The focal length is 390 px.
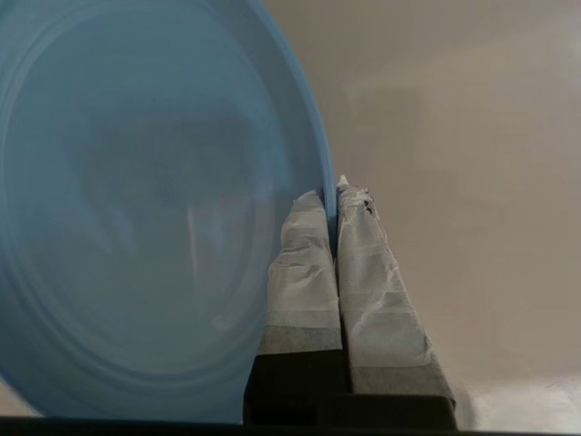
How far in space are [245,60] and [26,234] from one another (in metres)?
0.14

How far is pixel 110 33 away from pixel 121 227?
0.09 meters

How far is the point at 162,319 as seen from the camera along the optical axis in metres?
0.19

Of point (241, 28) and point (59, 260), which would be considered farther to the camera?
point (59, 260)

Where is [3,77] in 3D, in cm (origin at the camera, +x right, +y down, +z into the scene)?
(-12.0, -5.9, 16.3)

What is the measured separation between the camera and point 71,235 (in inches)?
7.47

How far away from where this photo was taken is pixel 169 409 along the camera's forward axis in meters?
0.17

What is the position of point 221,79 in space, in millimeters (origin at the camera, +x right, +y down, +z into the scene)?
(-27, -55, 155)

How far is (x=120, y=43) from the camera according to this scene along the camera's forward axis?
15.8 centimetres

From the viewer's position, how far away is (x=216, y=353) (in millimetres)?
177

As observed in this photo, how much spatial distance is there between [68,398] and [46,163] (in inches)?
4.30

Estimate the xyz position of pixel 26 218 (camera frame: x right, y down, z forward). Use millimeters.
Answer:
(-126, 0, 187)

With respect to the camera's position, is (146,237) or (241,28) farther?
(146,237)

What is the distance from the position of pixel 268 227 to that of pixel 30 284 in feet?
0.40

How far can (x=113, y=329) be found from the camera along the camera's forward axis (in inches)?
7.46

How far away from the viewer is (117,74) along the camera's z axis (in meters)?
0.16

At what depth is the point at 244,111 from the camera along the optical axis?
0.514ft

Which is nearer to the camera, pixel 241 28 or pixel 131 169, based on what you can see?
pixel 241 28

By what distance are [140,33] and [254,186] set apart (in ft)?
0.25

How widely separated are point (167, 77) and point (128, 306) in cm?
10.9

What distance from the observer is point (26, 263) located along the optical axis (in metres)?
0.19
